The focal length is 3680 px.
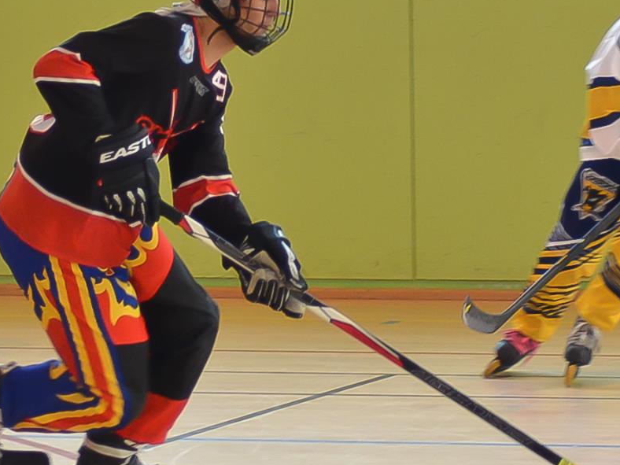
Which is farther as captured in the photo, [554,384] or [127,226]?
[554,384]

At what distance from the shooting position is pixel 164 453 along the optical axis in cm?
904

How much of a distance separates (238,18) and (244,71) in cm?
957

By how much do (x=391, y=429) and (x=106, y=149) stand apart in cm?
316

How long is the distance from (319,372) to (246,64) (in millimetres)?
4714

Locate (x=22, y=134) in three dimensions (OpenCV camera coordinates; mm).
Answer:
(-1339, -458, 17172)

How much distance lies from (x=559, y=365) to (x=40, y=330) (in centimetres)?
246

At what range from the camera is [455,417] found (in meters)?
10.2

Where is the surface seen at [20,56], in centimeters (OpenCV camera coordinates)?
(-134, -82, 1707)

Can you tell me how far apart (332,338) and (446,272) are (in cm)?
255

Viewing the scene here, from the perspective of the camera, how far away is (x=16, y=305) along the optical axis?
53.2 ft

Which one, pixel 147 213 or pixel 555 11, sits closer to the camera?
pixel 147 213

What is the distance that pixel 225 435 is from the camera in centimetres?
957

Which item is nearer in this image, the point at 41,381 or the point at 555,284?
the point at 41,381

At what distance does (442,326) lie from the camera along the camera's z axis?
1457 centimetres

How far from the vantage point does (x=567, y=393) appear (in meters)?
11.1

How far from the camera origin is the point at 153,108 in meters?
7.07

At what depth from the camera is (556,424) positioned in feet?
32.1

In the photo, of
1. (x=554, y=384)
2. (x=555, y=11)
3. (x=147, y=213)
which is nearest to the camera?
(x=147, y=213)

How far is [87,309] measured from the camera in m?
7.02

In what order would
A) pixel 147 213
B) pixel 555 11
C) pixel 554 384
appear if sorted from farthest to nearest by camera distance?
pixel 555 11 → pixel 554 384 → pixel 147 213

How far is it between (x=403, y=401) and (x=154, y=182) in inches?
155

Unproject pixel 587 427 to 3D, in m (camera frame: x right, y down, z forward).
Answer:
(0.73, 0.51, 9.69)
